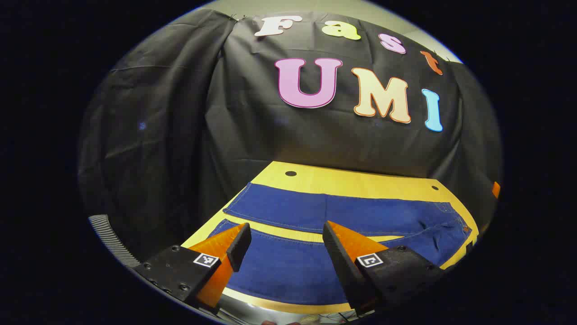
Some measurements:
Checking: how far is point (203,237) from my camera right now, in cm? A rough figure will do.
27 cm from the camera.
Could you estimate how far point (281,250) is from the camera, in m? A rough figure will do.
Point (281,250) sits about 0.26 m away.
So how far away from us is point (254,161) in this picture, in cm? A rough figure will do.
85 cm.
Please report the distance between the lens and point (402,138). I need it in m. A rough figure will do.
0.61 m from the camera.
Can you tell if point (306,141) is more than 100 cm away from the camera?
nope
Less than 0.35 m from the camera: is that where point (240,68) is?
nope
